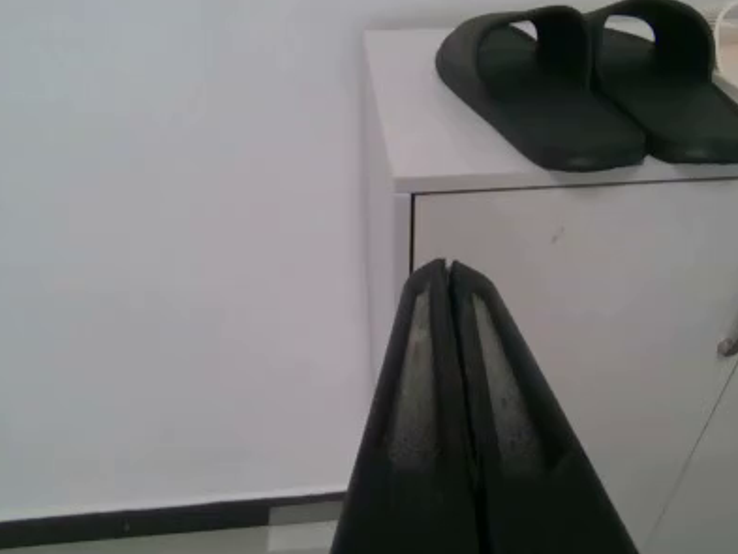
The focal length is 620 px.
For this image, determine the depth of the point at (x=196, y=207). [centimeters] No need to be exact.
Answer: 52 cm
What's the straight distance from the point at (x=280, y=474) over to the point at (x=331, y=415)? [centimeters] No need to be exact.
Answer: 12 cm
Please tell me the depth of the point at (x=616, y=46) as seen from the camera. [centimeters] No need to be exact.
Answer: 36 cm
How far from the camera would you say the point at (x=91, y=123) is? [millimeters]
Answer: 470 mm
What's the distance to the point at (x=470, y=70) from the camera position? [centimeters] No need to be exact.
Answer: 30 cm
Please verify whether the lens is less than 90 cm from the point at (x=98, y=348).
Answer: Yes
